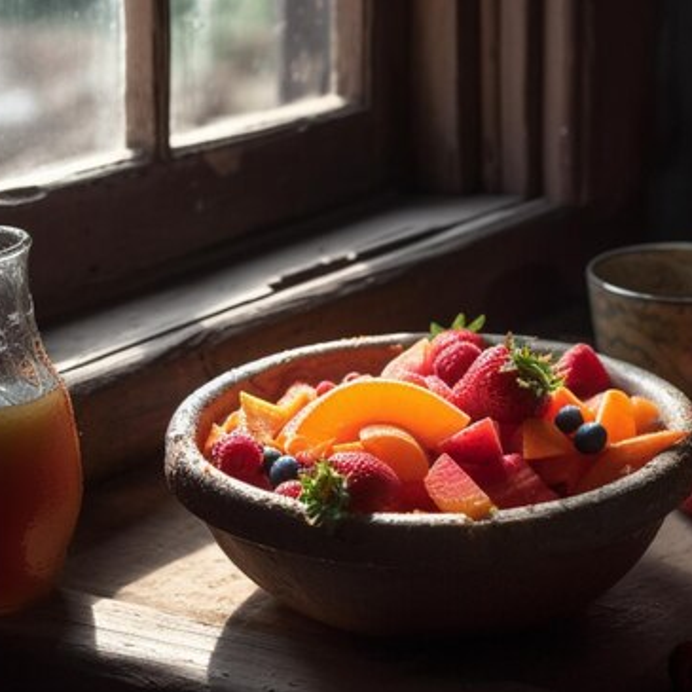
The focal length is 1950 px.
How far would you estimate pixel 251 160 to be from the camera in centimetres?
164

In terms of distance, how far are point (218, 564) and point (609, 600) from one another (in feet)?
0.84

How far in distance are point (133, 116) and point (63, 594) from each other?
0.47 metres

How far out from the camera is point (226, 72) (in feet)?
5.45

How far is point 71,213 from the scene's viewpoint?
1.48 metres

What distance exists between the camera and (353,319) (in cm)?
157

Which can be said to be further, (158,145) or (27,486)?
(158,145)

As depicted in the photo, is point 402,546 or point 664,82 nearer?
point 402,546

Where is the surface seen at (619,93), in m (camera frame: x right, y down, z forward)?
(0.26, -0.24, 1.85)

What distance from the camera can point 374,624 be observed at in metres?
1.12

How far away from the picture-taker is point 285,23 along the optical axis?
1721mm

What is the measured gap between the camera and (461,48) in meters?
1.79

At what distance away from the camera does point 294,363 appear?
51.6 inches

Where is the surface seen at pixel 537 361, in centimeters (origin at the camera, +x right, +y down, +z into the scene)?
(12, 1, 119)

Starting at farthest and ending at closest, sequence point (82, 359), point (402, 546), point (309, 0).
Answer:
point (309, 0) → point (82, 359) → point (402, 546)

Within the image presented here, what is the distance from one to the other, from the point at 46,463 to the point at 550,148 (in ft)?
2.58

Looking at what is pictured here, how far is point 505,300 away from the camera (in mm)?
1740

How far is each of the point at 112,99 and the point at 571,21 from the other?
0.46 metres

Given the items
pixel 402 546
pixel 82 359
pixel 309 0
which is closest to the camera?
pixel 402 546

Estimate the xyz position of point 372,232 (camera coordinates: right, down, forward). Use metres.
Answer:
(0.02, -0.10, 1.69)

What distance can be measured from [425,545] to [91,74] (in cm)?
61

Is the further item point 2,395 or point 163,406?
point 163,406

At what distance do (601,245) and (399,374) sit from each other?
25.0 inches
